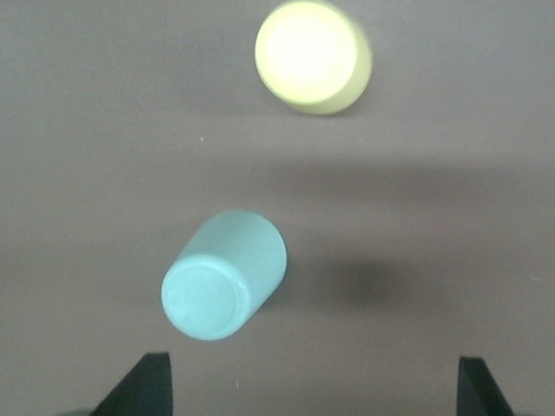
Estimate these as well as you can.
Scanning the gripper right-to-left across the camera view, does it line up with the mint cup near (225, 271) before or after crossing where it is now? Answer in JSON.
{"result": "after"}
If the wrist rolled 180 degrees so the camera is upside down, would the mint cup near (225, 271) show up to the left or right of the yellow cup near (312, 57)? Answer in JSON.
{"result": "right"}
